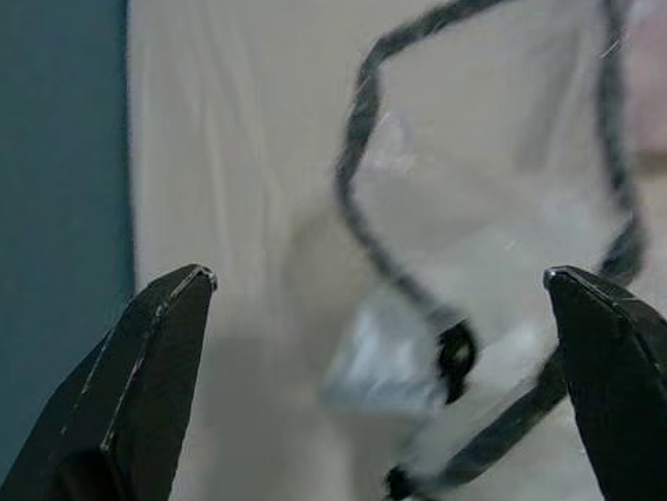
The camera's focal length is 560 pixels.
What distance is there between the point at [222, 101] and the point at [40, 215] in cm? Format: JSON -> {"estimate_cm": 17.4}
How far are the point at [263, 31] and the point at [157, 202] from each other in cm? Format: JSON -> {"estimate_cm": 17.7}
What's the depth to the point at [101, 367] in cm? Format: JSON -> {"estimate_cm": 7.7}
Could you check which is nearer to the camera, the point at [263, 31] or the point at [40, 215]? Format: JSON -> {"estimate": "point at [40, 215]"}
